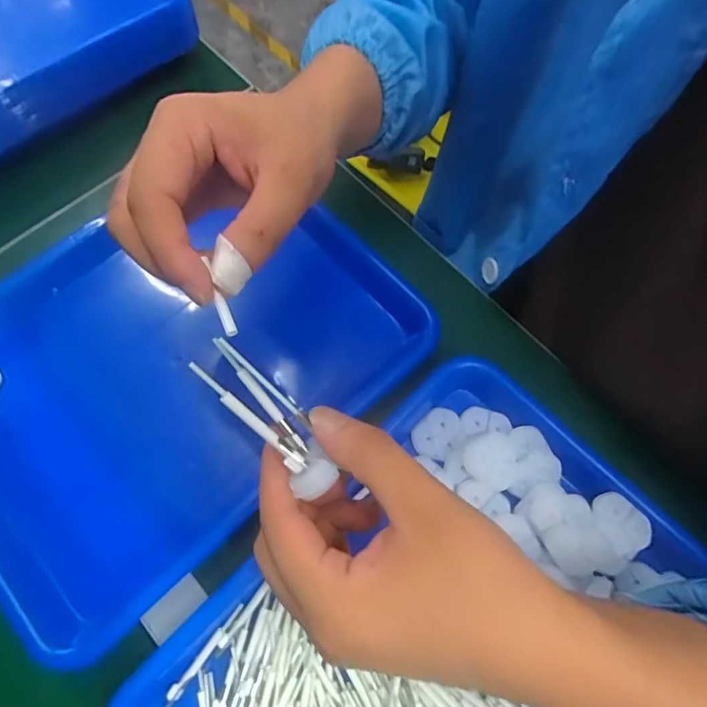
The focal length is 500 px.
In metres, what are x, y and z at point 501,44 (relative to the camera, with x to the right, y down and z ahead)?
(0.091, -0.191, 0.310)

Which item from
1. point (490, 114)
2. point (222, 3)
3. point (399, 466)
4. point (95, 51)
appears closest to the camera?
point (399, 466)

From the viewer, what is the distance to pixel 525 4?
280mm

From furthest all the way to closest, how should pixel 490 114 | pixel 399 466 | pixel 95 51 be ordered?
1. pixel 95 51
2. pixel 490 114
3. pixel 399 466

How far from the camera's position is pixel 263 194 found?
0.213 meters

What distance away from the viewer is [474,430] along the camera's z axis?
365mm

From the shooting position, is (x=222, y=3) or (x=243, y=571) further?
(x=222, y=3)

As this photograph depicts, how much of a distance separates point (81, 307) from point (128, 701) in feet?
0.886

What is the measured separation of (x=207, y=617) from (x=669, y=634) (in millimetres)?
239

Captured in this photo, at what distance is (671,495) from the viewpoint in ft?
1.211

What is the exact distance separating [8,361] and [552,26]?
41.6 centimetres

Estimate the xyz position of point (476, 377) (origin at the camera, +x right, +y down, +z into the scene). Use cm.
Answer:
(8.8, 1.7, 36.8)

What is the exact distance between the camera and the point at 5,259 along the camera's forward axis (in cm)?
40.7

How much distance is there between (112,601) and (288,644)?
0.367 feet

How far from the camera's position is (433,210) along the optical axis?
1.736 feet

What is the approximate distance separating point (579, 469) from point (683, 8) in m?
0.261

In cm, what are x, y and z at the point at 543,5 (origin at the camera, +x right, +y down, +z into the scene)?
(10.2, -18.8, 27.1)

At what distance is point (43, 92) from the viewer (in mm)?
388

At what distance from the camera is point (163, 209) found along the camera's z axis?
0.199 metres

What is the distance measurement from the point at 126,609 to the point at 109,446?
12.0 centimetres

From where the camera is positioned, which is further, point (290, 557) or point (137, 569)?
point (137, 569)

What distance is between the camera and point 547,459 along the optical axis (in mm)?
347

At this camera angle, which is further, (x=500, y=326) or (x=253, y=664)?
(x=500, y=326)
